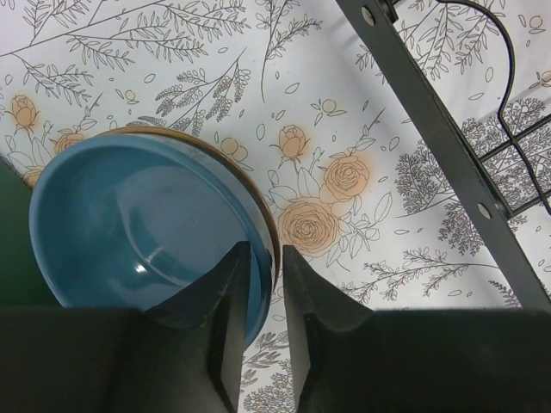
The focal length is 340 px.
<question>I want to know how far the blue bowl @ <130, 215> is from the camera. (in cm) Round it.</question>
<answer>It's roughly 16 cm from the lens.</answer>
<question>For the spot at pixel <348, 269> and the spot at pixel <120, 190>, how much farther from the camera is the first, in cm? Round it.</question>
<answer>Roughly 7 cm farther from the camera.</answer>
